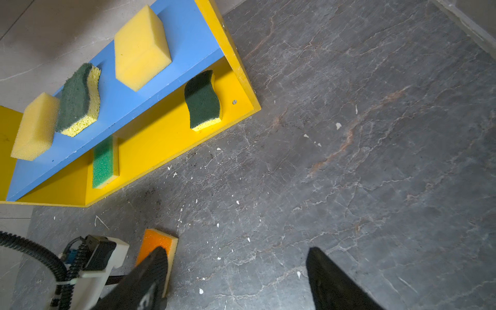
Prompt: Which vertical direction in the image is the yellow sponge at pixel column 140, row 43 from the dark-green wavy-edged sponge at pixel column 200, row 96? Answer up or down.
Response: Up.

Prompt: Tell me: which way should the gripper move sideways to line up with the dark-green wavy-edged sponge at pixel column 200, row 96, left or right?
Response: Left.

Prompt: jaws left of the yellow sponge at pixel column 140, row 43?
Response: No.

